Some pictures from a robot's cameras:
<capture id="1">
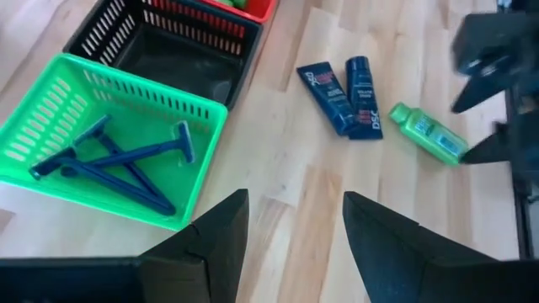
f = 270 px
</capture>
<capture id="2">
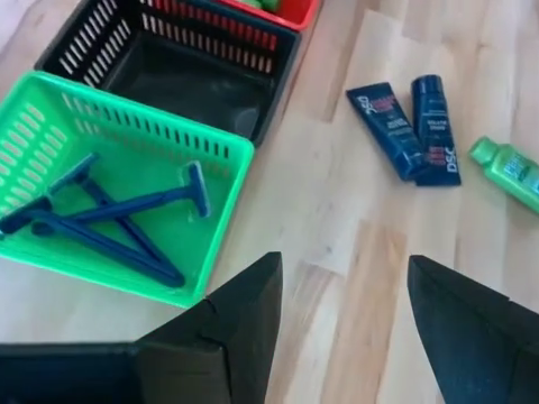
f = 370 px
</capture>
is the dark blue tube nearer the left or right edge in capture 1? right
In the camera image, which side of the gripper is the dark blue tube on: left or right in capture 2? right
